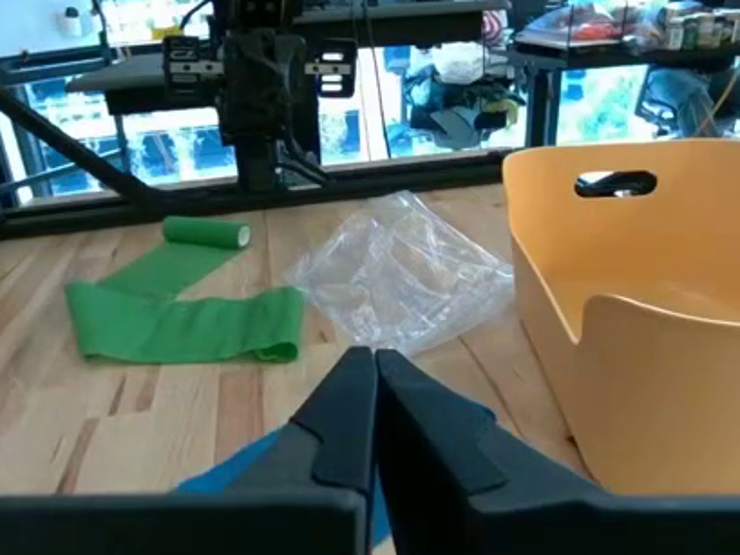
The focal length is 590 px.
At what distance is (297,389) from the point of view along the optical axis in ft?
1.270

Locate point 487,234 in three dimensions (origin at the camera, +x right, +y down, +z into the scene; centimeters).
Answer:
(11.9, -4.5, 61.5)

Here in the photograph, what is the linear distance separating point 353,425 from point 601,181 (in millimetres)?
455

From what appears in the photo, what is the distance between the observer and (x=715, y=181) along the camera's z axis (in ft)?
1.515

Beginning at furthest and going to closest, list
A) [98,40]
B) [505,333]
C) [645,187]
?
[98,40], [645,187], [505,333]

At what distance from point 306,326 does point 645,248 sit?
0.280m

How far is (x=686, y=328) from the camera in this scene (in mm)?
239

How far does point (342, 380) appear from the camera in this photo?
0.090 meters

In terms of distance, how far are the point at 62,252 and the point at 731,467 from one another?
0.631 m

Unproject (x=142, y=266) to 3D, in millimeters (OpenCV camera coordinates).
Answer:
(-234, -11, 581)

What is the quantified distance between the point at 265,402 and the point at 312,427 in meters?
0.315

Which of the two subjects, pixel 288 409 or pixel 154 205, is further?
pixel 154 205

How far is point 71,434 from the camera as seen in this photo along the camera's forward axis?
0.349 m

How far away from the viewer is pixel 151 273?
562 mm

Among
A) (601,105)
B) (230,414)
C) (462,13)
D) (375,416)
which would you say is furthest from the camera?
(601,105)

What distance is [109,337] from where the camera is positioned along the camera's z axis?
1.448ft

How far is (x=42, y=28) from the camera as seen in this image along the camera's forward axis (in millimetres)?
2611

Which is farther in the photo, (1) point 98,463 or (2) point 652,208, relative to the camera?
(2) point 652,208

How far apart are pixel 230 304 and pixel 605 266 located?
1.018ft

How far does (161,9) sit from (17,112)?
2727 millimetres

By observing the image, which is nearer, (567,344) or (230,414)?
(567,344)

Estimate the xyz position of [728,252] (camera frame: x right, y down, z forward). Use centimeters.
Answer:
(26.9, -1.9, 46.4)

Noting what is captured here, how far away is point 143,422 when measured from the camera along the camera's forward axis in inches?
14.18
